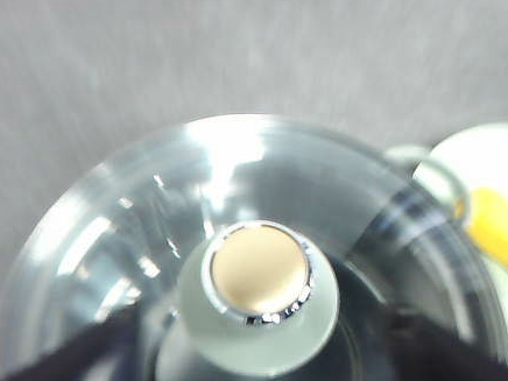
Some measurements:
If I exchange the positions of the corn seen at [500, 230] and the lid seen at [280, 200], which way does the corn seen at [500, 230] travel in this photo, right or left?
left
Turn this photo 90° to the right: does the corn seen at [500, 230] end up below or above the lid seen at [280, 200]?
below
